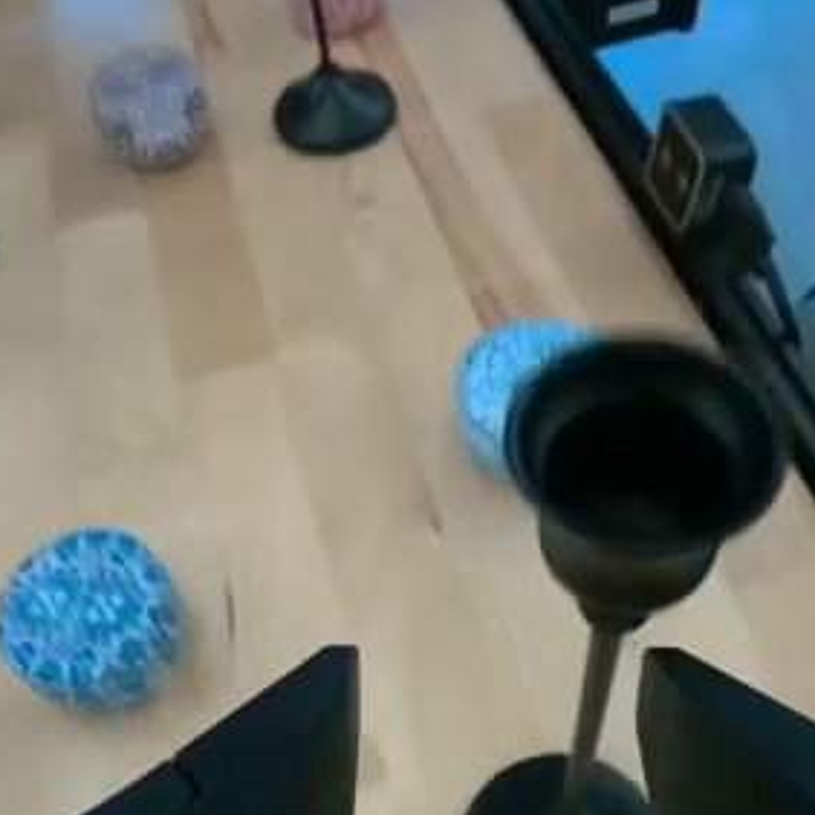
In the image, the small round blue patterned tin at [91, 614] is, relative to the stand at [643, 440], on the left.
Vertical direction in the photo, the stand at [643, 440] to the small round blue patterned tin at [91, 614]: down.
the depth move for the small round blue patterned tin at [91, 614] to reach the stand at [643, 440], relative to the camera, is closer
